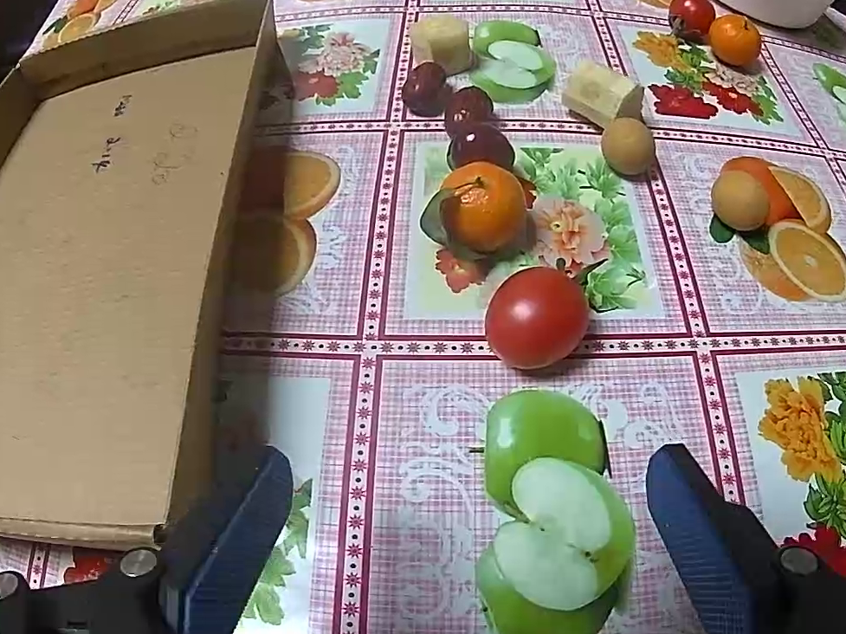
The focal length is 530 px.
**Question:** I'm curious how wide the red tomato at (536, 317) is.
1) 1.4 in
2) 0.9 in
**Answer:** 1) 1.4 in

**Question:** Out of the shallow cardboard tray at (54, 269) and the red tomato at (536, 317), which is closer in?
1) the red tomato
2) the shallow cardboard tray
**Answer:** 1) the red tomato

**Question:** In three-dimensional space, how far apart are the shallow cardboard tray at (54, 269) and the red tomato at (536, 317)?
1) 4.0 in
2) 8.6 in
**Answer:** 2) 8.6 in

